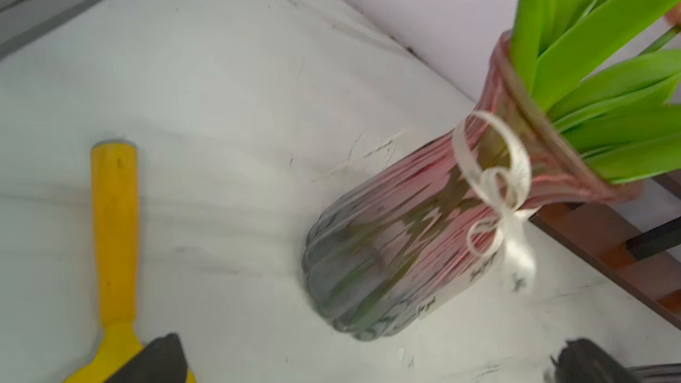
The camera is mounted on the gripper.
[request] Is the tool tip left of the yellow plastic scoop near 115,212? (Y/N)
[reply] N
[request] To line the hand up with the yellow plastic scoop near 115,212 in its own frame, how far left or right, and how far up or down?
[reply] Move the gripper 15.3 cm left and 5.1 cm down.
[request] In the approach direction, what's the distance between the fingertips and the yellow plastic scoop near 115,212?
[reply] Estimated 12.4 cm.
